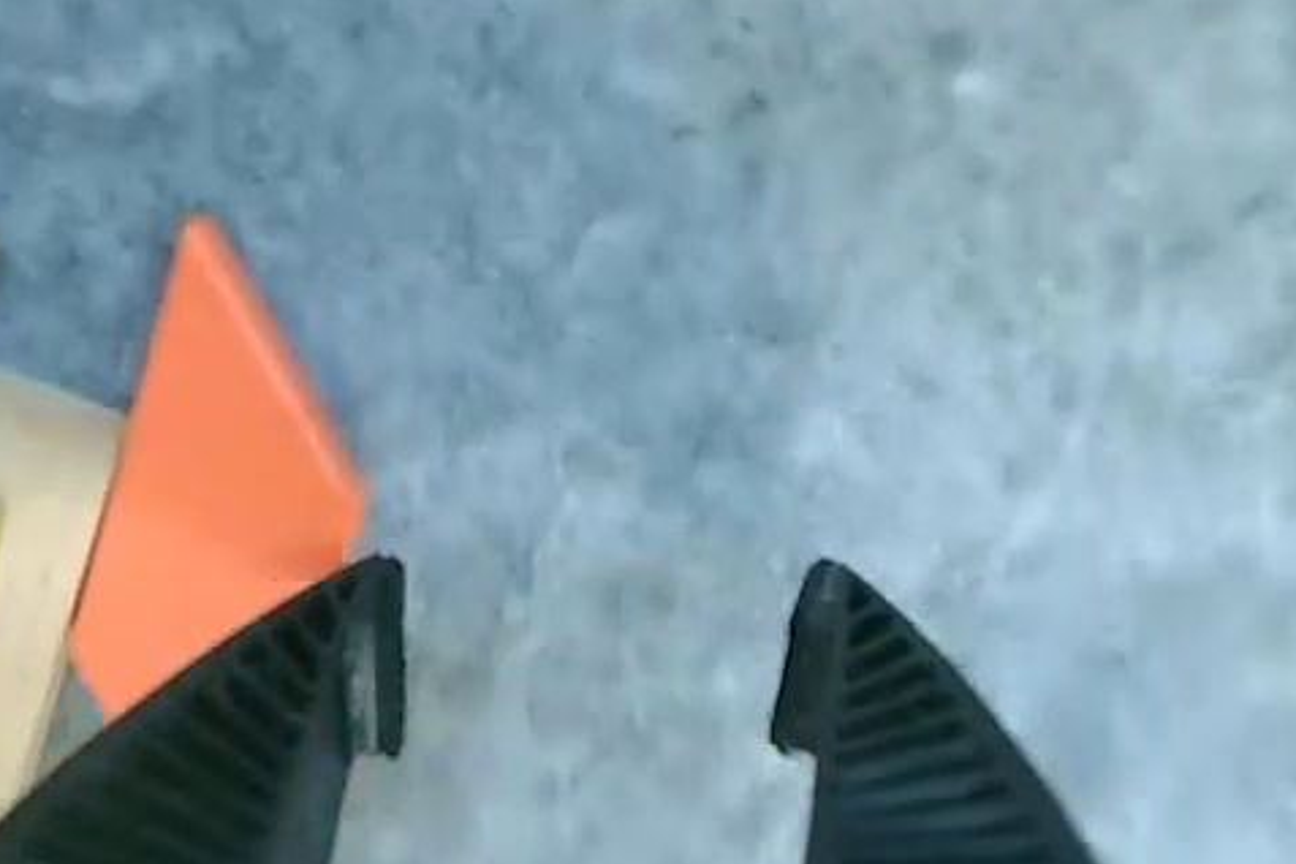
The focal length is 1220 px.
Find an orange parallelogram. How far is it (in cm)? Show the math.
Pixel: (237, 501)
Opposite edges: (121, 457), (359, 522)
Size in the image = √((359 - 121)² + (522 - 457)²) = 247 px
Real size ≈ 2.5 cm
Depth = focal length × real size / size in the image = 1220 × 2.5 / 247 = 12.3 cm
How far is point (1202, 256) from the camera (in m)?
0.122
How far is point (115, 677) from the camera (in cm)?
13.2
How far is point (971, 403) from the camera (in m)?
0.127
